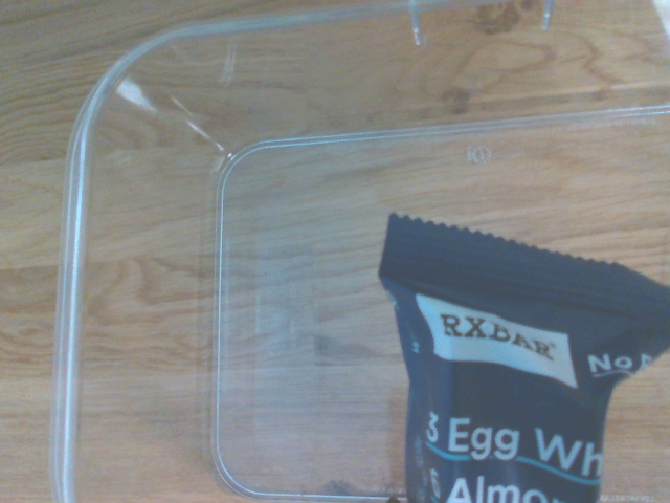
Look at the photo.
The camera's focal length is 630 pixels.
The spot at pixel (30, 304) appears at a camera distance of 29.8 centimeters.
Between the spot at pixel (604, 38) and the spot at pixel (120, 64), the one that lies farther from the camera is the spot at pixel (604, 38).
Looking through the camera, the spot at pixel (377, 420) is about 25.7 centimeters away.
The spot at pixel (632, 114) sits 25.3 centimeters from the camera.
